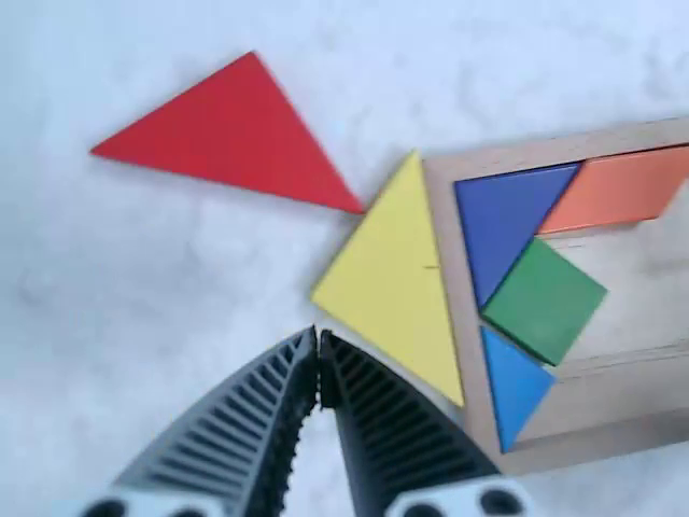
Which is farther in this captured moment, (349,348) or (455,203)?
(455,203)

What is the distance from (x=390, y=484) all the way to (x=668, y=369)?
6.47 inches

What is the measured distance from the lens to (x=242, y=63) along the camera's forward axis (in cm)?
16.8

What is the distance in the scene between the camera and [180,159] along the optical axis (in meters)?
0.167

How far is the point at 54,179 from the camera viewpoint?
17.1 centimetres

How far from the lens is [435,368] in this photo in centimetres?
17.7

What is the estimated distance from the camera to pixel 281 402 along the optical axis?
9.8cm

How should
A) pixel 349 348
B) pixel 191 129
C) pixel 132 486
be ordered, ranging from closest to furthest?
pixel 132 486, pixel 349 348, pixel 191 129

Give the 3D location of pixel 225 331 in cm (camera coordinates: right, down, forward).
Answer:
(-4.4, 2.6, 17.7)

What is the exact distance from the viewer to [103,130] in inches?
6.79

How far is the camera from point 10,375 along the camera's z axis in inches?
6.72

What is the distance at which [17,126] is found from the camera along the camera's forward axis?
0.170m

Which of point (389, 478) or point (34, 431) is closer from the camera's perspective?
point (389, 478)

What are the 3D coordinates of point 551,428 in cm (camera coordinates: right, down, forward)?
(8.1, 6.6, 19.2)

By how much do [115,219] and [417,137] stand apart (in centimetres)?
11.3

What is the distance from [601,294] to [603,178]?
0.142 feet

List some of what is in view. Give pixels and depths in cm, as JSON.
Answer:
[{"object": "yellow triangle", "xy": [397, 285], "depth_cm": 17.5}, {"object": "square wooden tray", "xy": [443, 206], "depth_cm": 17.9}, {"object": "orange parallelogram", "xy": [624, 187], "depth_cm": 18.3}, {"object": "red triangle", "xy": [226, 135], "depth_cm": 16.8}, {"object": "green square", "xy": [545, 299], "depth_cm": 18.1}, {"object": "small blue triangle", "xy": [516, 377], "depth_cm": 18.0}]

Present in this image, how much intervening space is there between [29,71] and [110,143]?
0.041 metres
